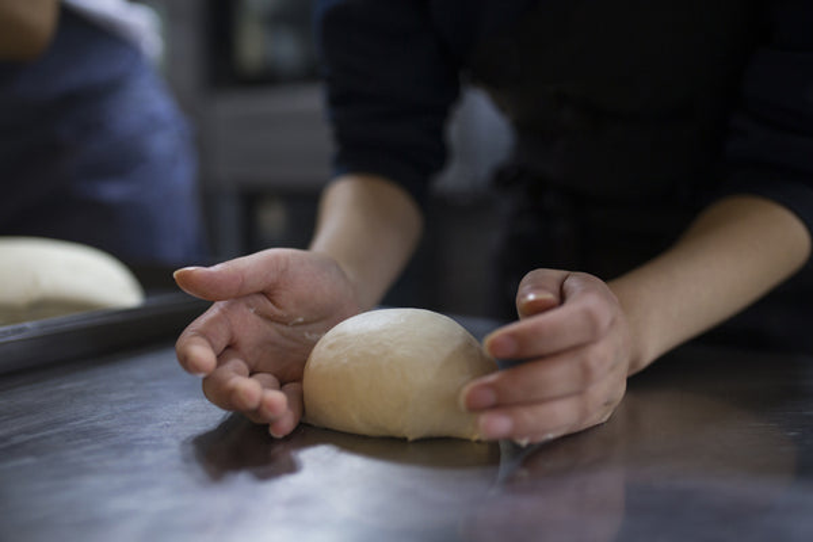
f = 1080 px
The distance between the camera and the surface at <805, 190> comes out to 0.772 m.
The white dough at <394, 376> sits 0.671 m from the camera.
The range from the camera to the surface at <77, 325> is 0.839 m.
